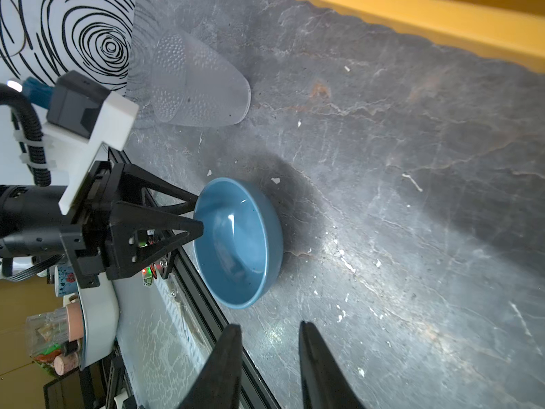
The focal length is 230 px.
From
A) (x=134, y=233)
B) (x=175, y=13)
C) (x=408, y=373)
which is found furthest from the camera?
(x=175, y=13)

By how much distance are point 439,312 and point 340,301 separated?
6.6 centimetres

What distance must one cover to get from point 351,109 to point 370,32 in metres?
0.048

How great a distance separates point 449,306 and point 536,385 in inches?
1.77

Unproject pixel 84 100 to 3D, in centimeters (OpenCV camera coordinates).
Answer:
(-11.9, -6.2, 14.2)

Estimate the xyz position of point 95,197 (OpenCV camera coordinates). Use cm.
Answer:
(-14.3, -0.5, 18.3)

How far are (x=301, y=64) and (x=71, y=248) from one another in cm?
22.7

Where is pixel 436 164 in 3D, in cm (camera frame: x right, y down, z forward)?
(9.9, -2.3, 14.0)

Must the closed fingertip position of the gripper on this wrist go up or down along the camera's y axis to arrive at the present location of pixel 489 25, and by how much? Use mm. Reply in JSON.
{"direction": "up", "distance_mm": 101}

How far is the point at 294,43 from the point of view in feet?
0.662

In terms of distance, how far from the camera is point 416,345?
0.154 metres

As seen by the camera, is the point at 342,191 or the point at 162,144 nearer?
the point at 342,191

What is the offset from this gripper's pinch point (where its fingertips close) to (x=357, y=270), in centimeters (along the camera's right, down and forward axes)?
(6.8, -0.3, 8.3)

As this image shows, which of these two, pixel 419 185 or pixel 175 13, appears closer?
pixel 419 185

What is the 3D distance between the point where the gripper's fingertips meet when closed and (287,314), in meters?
0.144

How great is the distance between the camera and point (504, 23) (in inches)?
2.69

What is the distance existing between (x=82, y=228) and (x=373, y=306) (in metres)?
0.219

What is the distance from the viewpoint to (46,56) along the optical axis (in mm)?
443

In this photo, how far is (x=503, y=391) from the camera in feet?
0.419

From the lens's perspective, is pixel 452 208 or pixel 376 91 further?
pixel 376 91

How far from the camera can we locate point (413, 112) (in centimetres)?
14.6

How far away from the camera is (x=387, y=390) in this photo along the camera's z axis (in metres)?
0.169

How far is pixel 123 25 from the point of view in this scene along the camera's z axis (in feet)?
1.613

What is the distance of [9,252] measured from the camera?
0.569 ft

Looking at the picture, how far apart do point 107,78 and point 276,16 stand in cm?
50.8

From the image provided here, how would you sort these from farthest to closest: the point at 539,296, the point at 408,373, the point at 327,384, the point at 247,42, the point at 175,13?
the point at 175,13 > the point at 247,42 > the point at 408,373 > the point at 539,296 > the point at 327,384

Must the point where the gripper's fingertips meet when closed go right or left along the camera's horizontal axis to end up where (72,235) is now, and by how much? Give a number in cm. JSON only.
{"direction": "left", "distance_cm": 13.9}
